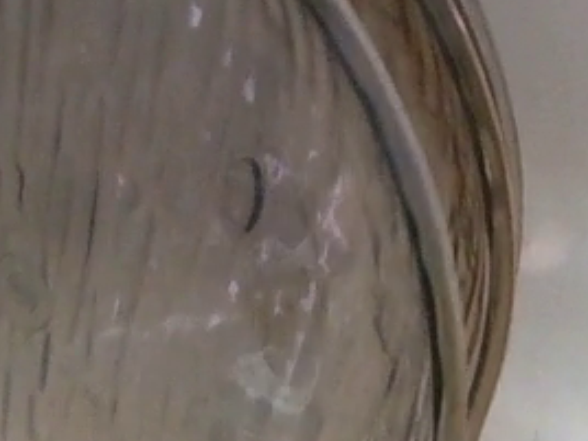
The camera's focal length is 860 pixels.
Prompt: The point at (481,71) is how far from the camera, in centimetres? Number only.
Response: 10.5

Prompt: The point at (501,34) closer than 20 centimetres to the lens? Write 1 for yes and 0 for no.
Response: 1

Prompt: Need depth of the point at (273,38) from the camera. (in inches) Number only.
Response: 3.9

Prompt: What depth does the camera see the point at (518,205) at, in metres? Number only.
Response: 0.114

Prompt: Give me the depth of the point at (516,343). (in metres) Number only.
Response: 0.130

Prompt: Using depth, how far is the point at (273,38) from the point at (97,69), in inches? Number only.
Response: 0.9

